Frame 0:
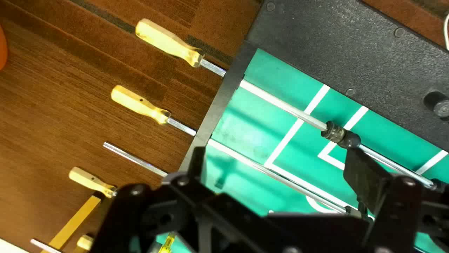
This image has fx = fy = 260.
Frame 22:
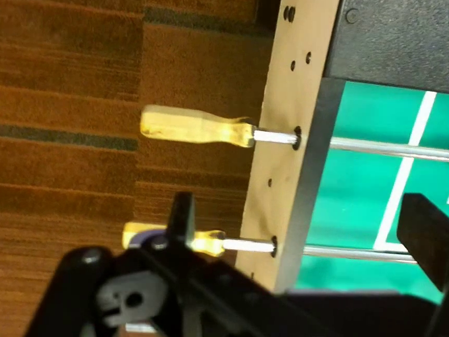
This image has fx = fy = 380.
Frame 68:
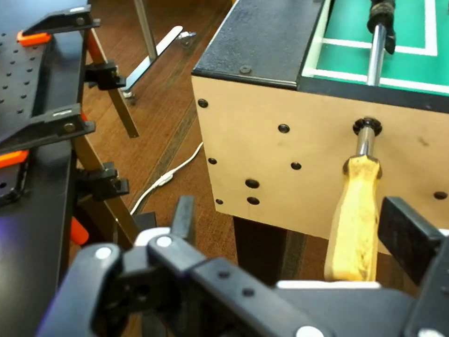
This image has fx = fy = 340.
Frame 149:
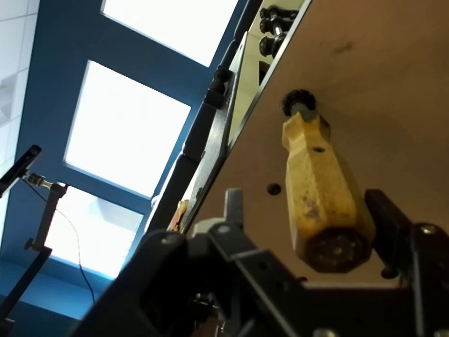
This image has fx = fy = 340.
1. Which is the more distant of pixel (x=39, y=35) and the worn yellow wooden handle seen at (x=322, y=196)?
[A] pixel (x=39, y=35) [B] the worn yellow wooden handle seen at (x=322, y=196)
A
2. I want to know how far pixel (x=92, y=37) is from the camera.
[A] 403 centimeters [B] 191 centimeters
A
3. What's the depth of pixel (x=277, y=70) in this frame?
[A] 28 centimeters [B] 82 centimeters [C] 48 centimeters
A
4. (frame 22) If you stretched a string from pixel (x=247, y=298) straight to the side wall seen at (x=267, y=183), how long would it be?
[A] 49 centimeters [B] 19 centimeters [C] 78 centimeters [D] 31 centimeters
A
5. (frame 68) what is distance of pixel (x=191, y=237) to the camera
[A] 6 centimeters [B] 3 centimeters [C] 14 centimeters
C
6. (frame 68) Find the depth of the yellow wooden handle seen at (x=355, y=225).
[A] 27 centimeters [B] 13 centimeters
A
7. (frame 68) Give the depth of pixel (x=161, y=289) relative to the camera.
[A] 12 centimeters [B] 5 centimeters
A
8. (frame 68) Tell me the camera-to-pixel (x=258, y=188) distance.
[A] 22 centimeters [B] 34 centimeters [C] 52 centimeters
C
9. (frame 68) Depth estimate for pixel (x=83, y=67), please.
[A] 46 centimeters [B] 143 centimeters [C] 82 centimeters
A
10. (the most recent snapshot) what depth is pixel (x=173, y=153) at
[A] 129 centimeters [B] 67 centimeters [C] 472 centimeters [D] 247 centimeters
C
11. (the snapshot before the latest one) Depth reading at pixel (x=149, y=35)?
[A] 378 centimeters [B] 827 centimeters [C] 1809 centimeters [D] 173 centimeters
D
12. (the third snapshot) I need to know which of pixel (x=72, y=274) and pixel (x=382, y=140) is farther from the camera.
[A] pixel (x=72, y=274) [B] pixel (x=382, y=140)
B
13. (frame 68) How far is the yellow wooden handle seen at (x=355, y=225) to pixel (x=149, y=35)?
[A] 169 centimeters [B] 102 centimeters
A
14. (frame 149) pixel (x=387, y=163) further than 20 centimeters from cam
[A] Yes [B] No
A
